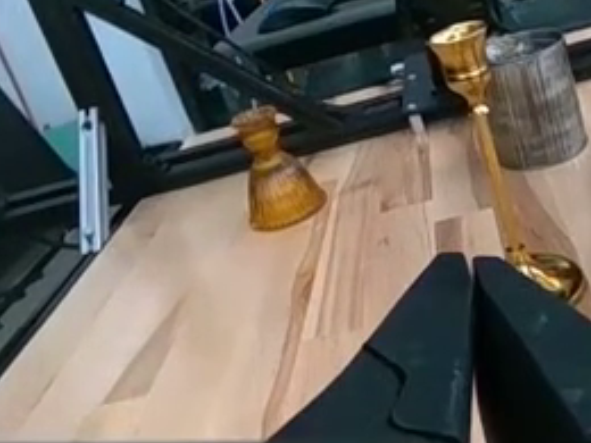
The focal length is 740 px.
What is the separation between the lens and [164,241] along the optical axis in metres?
0.692

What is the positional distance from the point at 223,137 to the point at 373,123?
0.220 m

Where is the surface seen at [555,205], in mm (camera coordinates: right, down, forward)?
(185, -11, 505)

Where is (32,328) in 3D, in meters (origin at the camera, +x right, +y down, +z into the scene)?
(-0.202, 0.082, 0.628)

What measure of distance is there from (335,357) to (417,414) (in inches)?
15.22

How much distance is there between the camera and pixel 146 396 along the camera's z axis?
1.576 feet

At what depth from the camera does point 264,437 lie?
40.5 cm

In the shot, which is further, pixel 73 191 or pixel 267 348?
pixel 73 191

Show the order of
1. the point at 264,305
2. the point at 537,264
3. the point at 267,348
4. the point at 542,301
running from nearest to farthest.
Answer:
the point at 542,301, the point at 537,264, the point at 267,348, the point at 264,305

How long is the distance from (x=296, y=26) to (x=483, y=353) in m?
1.127

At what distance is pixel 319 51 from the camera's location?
114.2cm

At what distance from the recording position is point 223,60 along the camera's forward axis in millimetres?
798

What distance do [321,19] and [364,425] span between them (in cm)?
114.1

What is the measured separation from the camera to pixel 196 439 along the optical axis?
425 millimetres

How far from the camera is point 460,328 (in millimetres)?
79

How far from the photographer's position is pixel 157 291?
1.987 ft

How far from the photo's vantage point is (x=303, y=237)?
0.602 m

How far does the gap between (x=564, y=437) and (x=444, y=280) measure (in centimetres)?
3.4

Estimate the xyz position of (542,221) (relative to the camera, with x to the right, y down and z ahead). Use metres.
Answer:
(0.170, 0.000, 0.493)

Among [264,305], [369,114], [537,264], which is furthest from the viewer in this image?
[369,114]

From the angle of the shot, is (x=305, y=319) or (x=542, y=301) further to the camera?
(x=305, y=319)

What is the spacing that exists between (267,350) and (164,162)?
429 mm
